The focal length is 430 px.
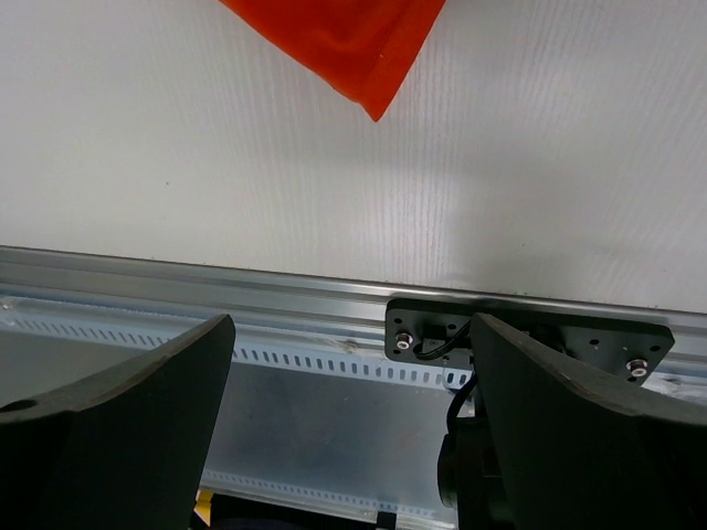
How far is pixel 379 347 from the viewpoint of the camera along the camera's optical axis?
366mm

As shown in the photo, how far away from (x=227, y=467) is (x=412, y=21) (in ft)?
2.214

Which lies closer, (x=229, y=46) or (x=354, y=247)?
(x=229, y=46)

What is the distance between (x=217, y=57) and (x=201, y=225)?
12.3cm

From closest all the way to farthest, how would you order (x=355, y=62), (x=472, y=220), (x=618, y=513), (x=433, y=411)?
(x=618, y=513) → (x=355, y=62) → (x=472, y=220) → (x=433, y=411)

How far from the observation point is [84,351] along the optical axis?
0.475m

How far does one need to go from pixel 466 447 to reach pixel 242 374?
277mm

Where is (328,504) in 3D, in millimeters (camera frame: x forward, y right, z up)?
(697, -43, -380)

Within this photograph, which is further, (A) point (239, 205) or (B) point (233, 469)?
(B) point (233, 469)

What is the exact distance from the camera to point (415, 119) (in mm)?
224

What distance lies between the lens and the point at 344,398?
1.440 ft

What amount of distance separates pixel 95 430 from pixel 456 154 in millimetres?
210

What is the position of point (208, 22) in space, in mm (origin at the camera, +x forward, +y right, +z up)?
(207, -71, 120)

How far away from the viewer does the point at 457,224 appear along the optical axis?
0.876ft

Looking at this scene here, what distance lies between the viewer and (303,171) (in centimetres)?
26.0

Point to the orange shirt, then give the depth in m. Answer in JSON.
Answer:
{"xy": [351, 42], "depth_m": 0.189}

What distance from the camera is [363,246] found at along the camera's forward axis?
294 mm

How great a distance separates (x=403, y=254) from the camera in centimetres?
29.3
